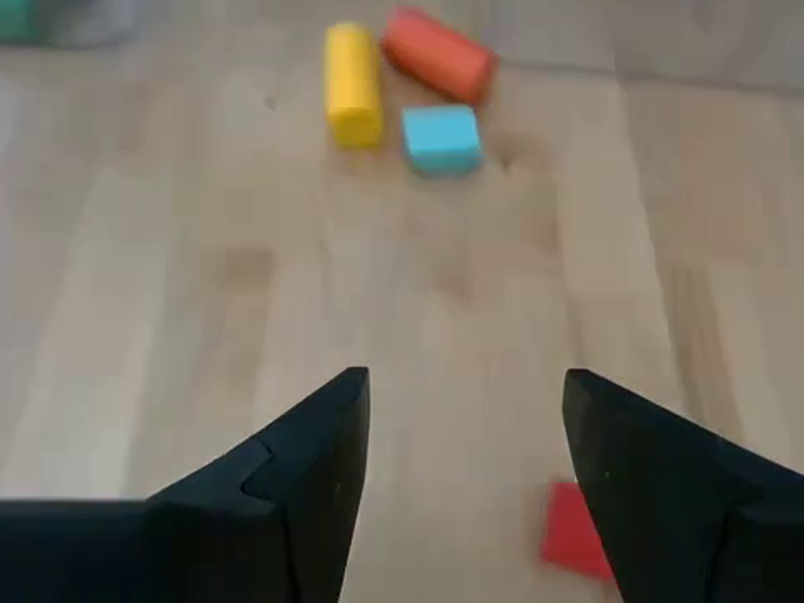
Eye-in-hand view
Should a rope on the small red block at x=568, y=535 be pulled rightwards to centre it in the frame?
no

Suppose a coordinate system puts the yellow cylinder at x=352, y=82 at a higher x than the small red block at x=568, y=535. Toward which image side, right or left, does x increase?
left

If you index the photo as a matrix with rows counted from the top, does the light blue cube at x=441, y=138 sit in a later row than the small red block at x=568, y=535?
no

